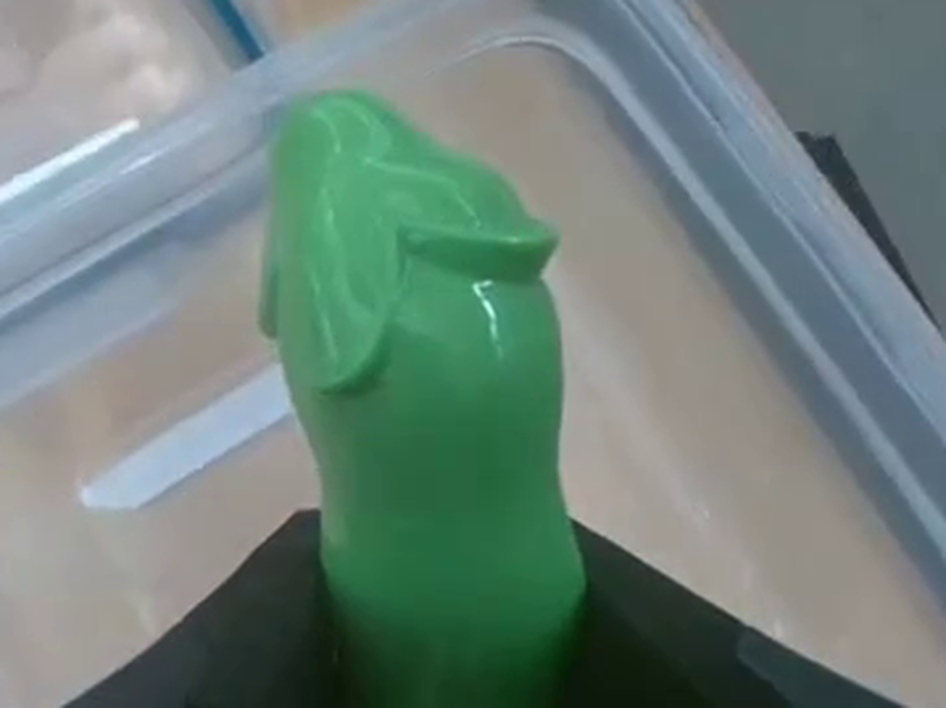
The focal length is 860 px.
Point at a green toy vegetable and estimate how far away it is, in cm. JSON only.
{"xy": [412, 330], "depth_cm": 7.7}
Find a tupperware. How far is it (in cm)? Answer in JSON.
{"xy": [54, 459], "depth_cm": 21.0}
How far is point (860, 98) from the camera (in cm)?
110.9
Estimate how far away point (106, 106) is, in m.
0.222
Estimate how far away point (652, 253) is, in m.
0.212
